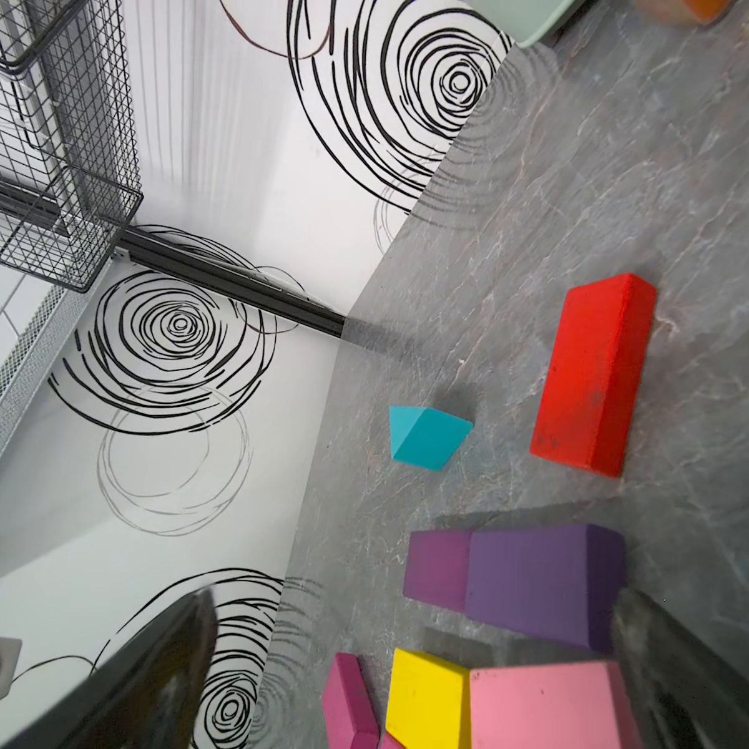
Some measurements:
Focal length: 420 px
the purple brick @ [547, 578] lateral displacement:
39 millimeters right
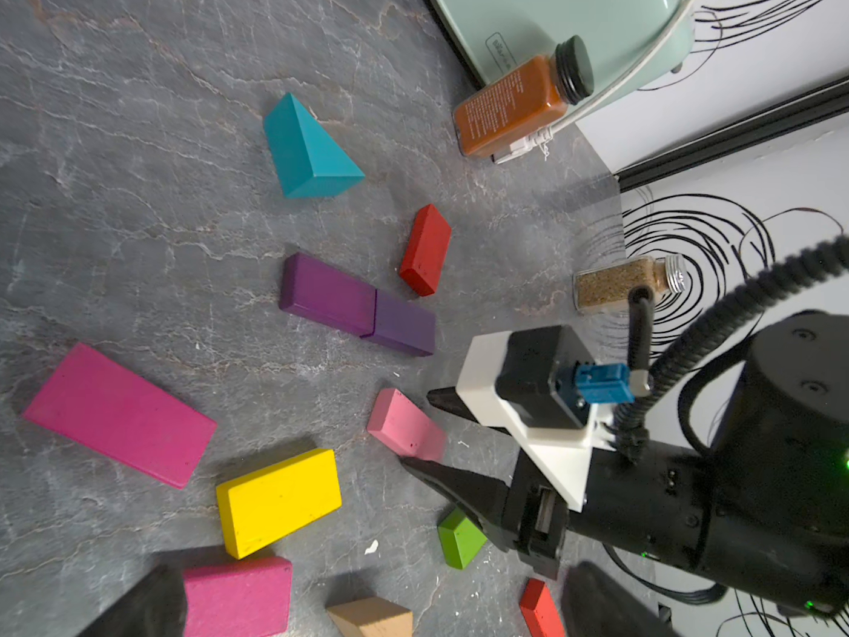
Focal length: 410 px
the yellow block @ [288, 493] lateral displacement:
40 millimeters left
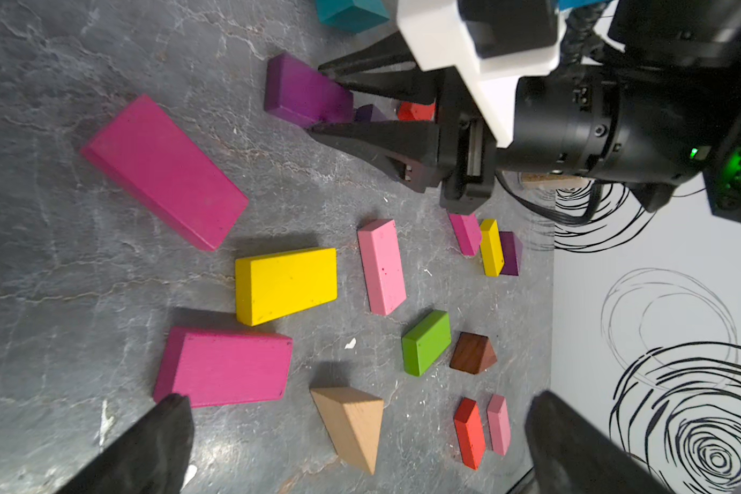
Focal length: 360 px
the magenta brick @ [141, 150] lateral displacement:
81 millimeters left
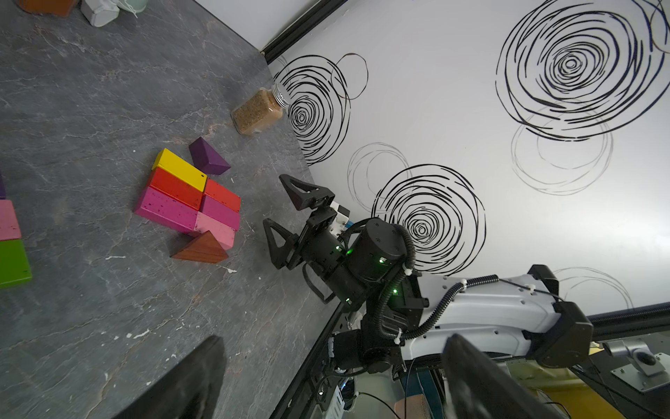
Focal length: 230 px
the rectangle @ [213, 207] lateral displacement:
170 millimeters left
